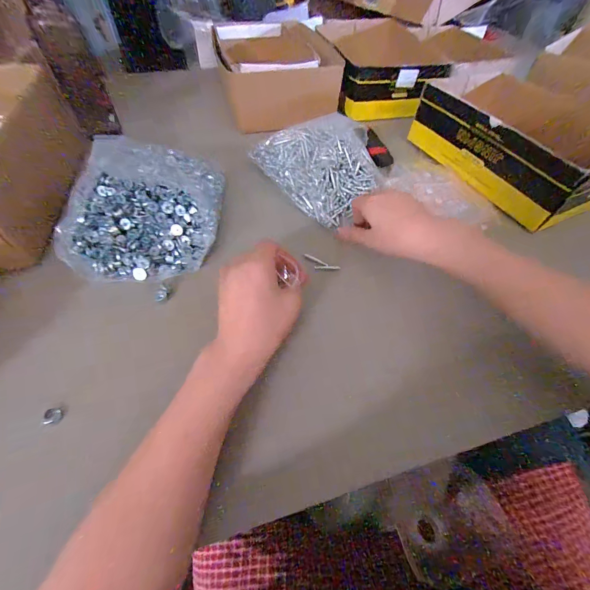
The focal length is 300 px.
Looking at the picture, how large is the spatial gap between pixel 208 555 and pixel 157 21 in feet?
3.475

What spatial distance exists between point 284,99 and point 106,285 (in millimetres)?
485

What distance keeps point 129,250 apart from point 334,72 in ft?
1.660

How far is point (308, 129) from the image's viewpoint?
48.8 cm

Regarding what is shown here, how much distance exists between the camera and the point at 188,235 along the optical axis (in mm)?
399

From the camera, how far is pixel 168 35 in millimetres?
740

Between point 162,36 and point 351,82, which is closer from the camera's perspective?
point 351,82

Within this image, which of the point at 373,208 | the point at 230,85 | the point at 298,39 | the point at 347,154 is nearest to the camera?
the point at 373,208

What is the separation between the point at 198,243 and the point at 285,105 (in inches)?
15.25

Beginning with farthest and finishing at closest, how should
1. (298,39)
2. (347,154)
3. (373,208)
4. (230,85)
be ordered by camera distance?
(298,39) > (230,85) > (347,154) > (373,208)

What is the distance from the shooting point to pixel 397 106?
0.594 metres

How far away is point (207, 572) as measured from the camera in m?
0.367

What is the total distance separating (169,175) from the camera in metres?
0.414

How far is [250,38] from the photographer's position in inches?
27.37

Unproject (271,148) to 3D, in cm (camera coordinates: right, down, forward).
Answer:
(-3.9, -23.9, 49.2)

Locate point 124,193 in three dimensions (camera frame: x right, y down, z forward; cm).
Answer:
(-22.6, -13.4, 40.0)

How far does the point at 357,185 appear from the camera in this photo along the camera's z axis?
0.490 m

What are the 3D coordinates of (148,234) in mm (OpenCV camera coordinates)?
(-195, -80, 402)

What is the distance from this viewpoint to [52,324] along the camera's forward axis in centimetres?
34.3

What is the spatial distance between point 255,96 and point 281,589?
762 mm

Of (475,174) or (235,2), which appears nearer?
(475,174)

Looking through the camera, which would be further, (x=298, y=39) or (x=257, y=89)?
(x=298, y=39)

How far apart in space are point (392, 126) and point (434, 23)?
0.421 meters
